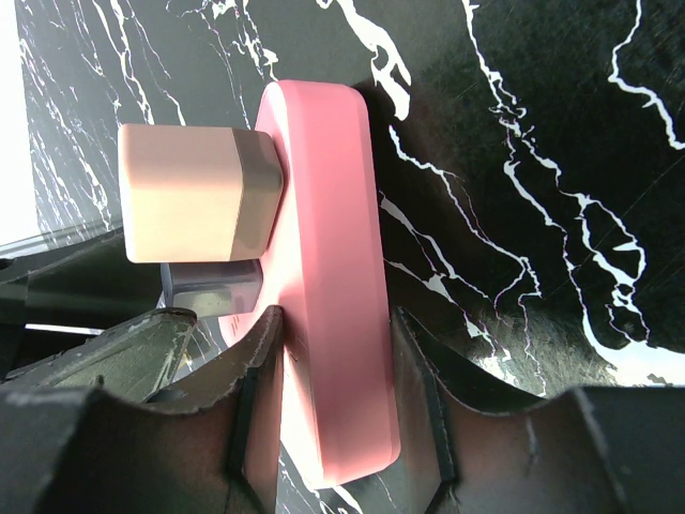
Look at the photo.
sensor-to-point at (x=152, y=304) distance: 20 cm
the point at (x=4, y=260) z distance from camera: 18 cm
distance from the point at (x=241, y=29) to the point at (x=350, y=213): 11 cm
